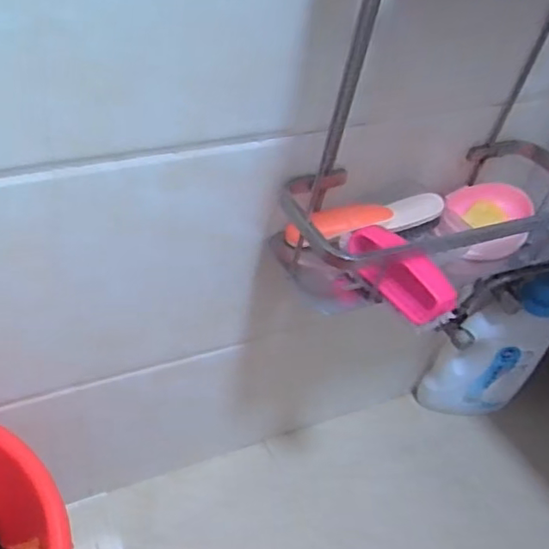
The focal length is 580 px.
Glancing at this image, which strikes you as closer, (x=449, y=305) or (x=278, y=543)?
(x=449, y=305)

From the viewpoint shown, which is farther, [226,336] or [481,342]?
[481,342]

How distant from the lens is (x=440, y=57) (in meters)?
0.633

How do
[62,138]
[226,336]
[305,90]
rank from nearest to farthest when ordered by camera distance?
[62,138] → [305,90] → [226,336]

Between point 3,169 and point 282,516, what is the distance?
0.749 m

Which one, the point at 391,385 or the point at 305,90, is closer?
the point at 305,90

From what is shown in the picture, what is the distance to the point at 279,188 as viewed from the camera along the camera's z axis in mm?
617

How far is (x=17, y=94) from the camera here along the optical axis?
1.416 feet

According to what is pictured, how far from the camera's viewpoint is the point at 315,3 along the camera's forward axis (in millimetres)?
518

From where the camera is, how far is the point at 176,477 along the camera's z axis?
0.914m

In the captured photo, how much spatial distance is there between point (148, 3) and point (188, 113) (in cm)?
9.7

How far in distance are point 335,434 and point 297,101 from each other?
0.654m

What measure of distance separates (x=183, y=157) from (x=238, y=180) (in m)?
0.067

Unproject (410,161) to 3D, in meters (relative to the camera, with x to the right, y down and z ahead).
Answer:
(0.146, -0.122, 0.700)

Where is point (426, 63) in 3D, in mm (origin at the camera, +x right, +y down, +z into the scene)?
(143, -202, 631)

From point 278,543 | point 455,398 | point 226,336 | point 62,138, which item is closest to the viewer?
point 62,138

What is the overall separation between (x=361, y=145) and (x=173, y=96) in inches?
8.83

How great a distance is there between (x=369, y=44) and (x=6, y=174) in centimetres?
33.4

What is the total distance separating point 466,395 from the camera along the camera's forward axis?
1084mm

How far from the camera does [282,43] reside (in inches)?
20.87

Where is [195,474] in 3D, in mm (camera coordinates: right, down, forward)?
(-131, 334, 932)

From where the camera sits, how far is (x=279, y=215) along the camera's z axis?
0.654 meters

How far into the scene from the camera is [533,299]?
0.971 meters
